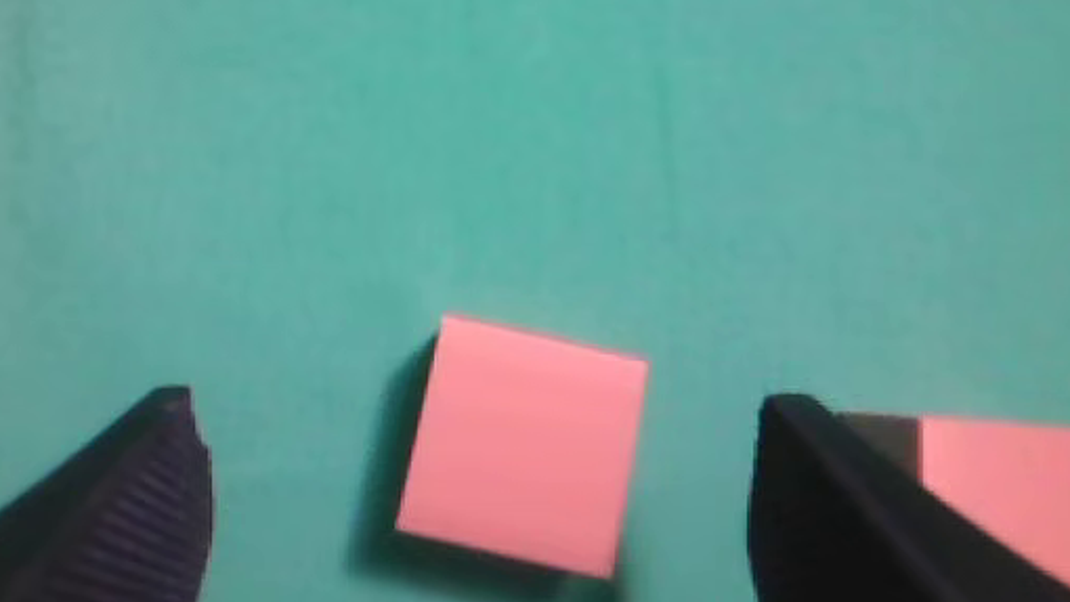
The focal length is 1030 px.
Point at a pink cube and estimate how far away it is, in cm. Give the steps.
Position in the image: (529, 418)
Endpoints: (503, 553), (552, 339)
Apparent size = sqrt((552 - 503)^2 + (553 - 339)^2) = 220 px
Physical size ≈ 2.9 cm
Depth = focal length * physical size / apparent size = 1030 * 2.9 / 220 = 13.6 cm
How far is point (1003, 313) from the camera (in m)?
0.178
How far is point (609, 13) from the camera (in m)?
0.188
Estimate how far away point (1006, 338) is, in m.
0.176
